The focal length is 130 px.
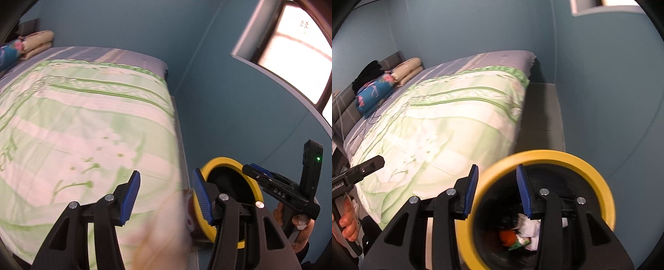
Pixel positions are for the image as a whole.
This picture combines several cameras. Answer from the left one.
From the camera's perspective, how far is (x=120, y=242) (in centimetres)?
15.1

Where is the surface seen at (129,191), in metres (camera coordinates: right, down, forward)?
(-0.026, 0.037, 0.086)

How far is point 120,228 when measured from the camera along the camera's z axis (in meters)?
0.17

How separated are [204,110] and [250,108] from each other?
1.451ft

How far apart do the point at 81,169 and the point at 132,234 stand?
15.6 centimetres

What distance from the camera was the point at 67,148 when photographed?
22.7 centimetres

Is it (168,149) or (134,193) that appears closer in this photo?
(134,193)

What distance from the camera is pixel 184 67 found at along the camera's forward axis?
4.744 ft

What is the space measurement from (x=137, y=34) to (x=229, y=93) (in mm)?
1288

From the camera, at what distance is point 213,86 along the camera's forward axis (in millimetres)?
852

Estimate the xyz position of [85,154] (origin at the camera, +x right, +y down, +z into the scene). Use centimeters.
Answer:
(-17.5, 2.7, 23.6)

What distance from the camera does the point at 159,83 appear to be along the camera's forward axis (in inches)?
23.80

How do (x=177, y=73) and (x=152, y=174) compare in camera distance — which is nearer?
(x=152, y=174)

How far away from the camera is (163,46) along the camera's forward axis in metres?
1.23

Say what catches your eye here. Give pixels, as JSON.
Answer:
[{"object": "bright window", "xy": [294, 51]}]

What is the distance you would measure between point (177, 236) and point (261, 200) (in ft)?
0.97

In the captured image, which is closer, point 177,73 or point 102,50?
point 102,50

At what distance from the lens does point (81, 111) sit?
1.047 ft
